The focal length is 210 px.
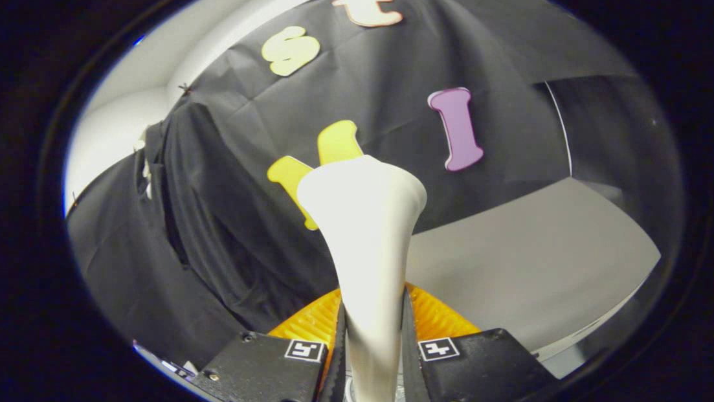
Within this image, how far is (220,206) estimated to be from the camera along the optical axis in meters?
0.260

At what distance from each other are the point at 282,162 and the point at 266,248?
1.609 ft

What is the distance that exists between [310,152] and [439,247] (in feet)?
1.748

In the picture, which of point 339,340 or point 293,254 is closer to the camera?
point 339,340

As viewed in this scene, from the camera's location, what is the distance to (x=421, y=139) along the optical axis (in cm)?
61.2

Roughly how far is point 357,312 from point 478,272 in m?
0.242

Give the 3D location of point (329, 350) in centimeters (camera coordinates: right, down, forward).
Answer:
(-1.4, 7.3, 6.6)

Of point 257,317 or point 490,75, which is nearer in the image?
point 257,317

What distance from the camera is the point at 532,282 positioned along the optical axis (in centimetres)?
18.3

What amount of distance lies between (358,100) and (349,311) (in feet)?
2.141

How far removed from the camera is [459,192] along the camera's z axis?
672mm

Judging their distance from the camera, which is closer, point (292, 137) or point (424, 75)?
point (424, 75)

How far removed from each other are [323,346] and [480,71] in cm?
76.0

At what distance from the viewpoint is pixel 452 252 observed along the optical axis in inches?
13.01

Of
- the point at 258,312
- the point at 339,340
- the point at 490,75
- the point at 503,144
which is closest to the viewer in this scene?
the point at 339,340

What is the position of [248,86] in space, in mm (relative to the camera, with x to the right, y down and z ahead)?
(-450, -525, 626)

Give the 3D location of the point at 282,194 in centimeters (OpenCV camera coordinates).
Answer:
(-28.3, -2.8, 75.6)

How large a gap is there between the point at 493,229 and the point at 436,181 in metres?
0.374

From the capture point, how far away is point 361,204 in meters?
0.138

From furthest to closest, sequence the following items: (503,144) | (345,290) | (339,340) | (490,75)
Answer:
(503,144) > (490,75) > (345,290) > (339,340)

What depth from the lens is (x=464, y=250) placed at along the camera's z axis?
31.5 centimetres

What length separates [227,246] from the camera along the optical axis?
0.266 m

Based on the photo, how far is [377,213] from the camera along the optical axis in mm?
135
